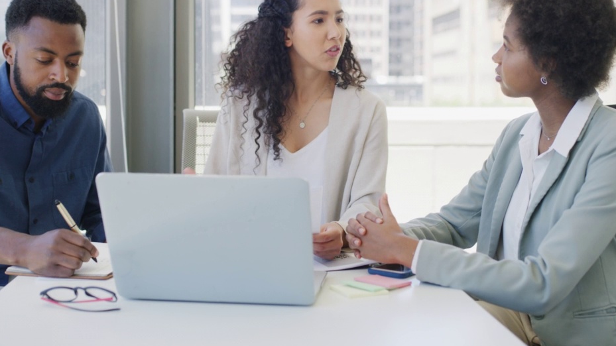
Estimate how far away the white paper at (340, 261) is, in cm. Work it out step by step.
Edge pixels: (313, 268), (374, 261)
Physical span across the view ≈ 13.7 cm
Span in the image = √((374 - 313)² + (268 - 261)²) = 61 px
Focal length ≈ 690 px
Depth = focal length × physical span / span in the image = 690 × 13.7 / 61 = 155.0 cm
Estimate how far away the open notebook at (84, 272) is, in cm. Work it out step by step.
Edge pixels: (5, 270), (113, 276)
Physical span across the view ≈ 22.8 cm
Span in the image = √((113 - 5)² + (276 - 270)²) = 108 px
Depth = focal length × physical span / span in the image = 690 × 22.8 / 108 = 145.7 cm
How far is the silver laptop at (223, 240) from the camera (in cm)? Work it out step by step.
Edge pixels: (105, 235), (311, 241)
Physical span across the view ≈ 35.3 cm
Span in the image = √((311 - 105)² + (241 - 235)²) = 206 px
Depth = focal length × physical span / span in the image = 690 × 35.3 / 206 = 118.2 cm
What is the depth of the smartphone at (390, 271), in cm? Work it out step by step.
Edge pixels: (368, 269), (414, 274)
Physical span across the view ≈ 9.7 cm
Span in the image = √((414 - 368)² + (274 - 269)²) = 46 px
Depth = focal length × physical span / span in the image = 690 × 9.7 / 46 = 145.5 cm
